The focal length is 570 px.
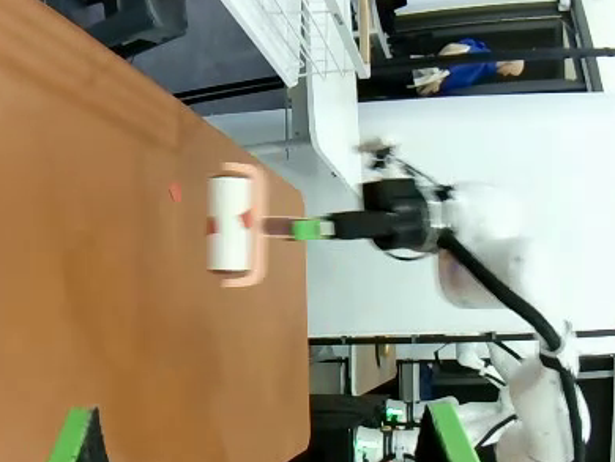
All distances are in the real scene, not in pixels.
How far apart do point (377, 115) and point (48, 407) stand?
1.83 metres

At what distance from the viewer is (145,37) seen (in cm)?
155.5

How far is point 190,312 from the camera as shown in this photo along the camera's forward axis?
750 millimetres

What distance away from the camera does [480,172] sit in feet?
6.74

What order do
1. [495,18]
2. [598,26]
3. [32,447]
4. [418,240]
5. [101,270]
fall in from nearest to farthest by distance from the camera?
[32,447] → [101,270] → [418,240] → [598,26] → [495,18]

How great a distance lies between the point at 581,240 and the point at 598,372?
1355 millimetres

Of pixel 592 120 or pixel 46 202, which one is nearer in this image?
pixel 46 202

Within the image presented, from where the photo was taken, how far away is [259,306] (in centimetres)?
100.5

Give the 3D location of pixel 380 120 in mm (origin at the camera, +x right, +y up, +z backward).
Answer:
(279, 415, -2119)

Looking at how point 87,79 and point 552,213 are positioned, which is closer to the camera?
point 87,79

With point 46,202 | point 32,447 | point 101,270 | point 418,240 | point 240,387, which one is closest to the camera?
point 32,447

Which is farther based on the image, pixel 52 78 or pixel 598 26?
pixel 598 26

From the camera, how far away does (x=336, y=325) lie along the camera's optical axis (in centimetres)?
196.2

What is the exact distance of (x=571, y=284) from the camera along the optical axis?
198.1 centimetres

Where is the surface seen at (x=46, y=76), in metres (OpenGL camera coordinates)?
(-0.256, 0.157, -0.515)

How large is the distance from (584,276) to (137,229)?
1.82m

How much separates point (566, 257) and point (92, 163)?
1859 mm

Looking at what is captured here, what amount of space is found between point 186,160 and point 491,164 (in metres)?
1.53

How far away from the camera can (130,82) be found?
666mm

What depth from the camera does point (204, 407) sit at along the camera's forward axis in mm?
752

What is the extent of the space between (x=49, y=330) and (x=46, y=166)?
0.16m

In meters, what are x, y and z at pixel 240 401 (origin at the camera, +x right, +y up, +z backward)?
(-0.104, -0.271, -0.877)

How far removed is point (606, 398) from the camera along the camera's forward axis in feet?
9.48
